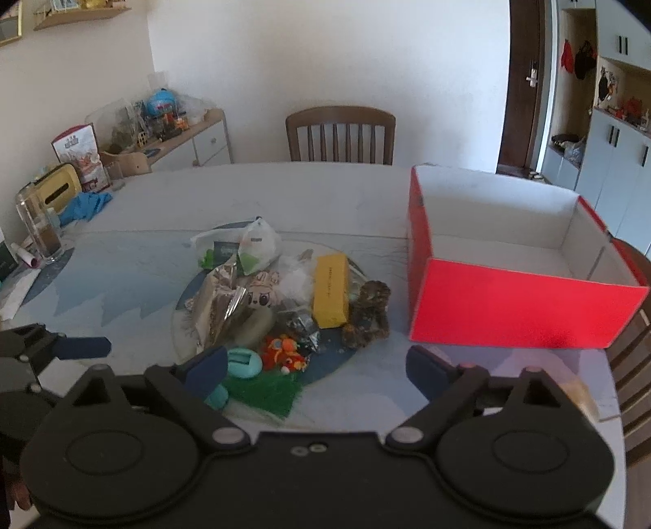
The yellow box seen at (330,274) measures 3.4 centimetres across.
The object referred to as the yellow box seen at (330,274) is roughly 7.9 centimetres long.
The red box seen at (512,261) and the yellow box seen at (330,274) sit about 27.9 centimetres from each other.
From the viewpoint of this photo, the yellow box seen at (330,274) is 32.1 centimetres away.
